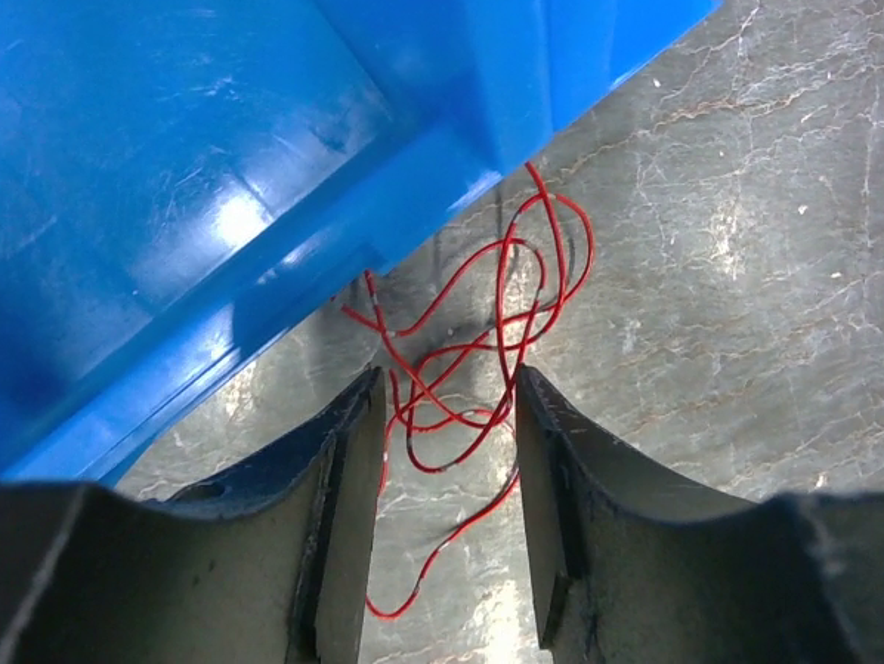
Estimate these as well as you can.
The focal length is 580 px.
| fingertip-to-blue bin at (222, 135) distance (centimetres) | 8.5 |
